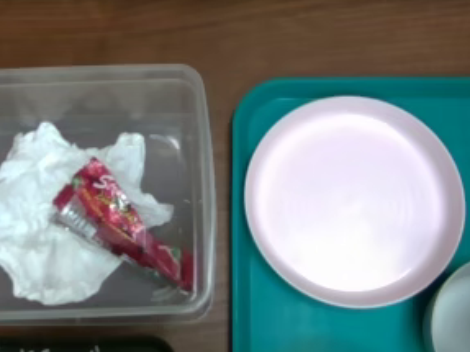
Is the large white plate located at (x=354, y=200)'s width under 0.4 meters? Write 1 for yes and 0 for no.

1

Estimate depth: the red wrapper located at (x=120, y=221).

42.7 centimeters or so.

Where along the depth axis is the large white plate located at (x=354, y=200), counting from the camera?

That's 47.3 centimeters.

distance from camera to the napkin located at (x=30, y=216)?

Estimated at 45.7 centimeters.

